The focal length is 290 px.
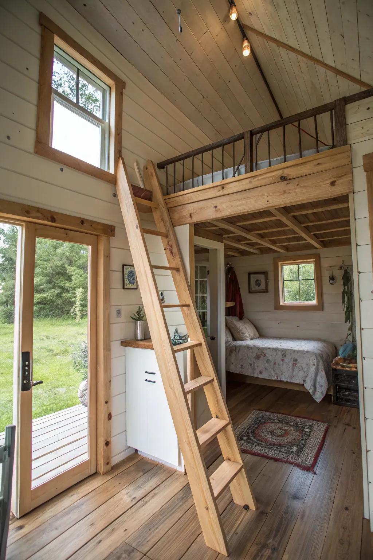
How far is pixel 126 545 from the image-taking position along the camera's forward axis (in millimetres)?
1746

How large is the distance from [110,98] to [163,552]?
12.0 ft

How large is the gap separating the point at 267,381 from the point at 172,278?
9.76 feet

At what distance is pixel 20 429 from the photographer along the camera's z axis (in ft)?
6.65

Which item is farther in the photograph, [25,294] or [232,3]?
[232,3]

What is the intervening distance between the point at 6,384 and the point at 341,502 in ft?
8.46

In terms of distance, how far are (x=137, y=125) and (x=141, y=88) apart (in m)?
0.45

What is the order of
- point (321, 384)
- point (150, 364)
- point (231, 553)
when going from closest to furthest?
1. point (231, 553)
2. point (150, 364)
3. point (321, 384)

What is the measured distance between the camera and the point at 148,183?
10.0 ft

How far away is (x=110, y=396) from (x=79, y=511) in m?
0.82

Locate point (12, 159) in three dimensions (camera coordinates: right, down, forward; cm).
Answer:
(-121, -84, 199)

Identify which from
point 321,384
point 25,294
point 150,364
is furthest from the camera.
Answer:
point 321,384

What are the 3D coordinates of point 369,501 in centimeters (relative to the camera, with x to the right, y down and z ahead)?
(121, 146, 189)

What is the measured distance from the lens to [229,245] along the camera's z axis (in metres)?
5.28

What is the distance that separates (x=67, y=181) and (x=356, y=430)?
12.9ft

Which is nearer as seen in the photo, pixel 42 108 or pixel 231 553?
pixel 231 553

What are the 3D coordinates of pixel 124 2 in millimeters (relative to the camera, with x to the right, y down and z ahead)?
(-574, -2576, 2658)

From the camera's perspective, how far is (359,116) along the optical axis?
1.97 meters

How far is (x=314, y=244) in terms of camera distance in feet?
15.5

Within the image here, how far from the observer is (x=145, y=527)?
1884 mm

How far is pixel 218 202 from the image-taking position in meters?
2.54

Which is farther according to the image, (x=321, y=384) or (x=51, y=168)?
(x=321, y=384)

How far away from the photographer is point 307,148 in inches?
254
